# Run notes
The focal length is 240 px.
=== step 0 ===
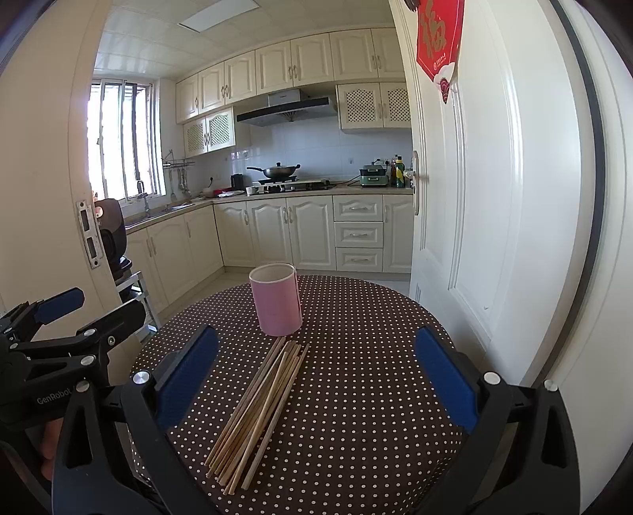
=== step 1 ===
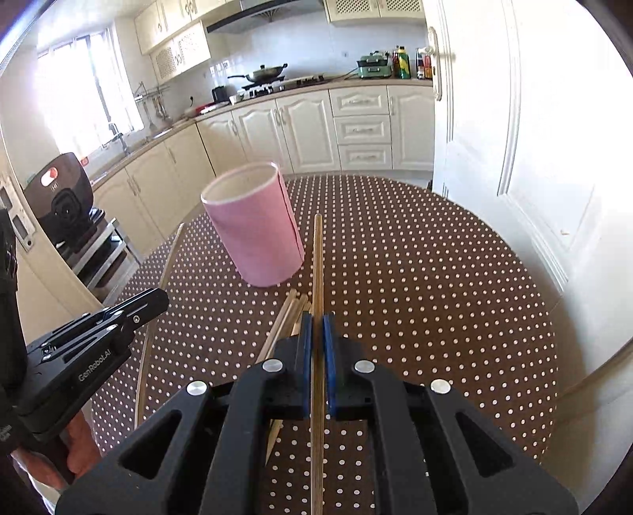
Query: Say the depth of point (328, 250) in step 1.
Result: ~29 centimeters.
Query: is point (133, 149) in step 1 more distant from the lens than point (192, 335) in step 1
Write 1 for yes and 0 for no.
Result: 1
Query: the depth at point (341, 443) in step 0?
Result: ~21 centimeters.
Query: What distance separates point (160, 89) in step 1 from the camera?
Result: ~167 centimeters.
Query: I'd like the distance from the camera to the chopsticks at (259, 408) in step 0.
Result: ~25 centimeters.
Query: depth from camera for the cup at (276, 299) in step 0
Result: ~38 centimeters.
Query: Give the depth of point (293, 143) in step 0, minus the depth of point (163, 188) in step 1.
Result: 76 centimeters.
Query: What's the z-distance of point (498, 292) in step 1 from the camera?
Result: ~20 centimeters.
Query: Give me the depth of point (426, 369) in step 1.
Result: ~17 centimeters.
